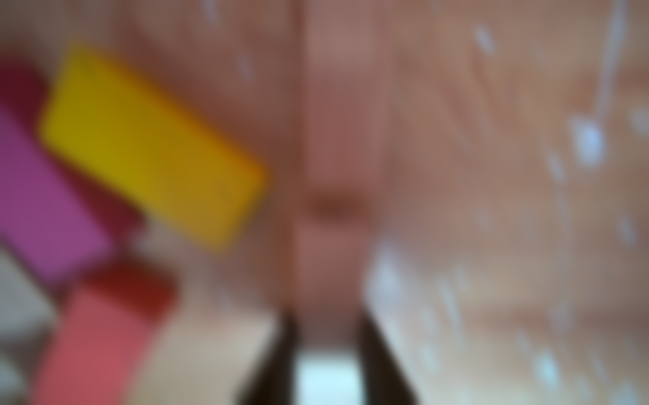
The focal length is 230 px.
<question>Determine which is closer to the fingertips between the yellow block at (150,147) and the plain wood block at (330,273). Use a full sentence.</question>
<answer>Of the yellow block at (150,147) and the plain wood block at (330,273), the one the claw is nearest to is the plain wood block.</answer>
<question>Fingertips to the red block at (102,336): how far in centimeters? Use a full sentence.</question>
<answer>The Euclidean distance from the gripper fingertips to the red block at (102,336) is 8.3 cm.</answer>
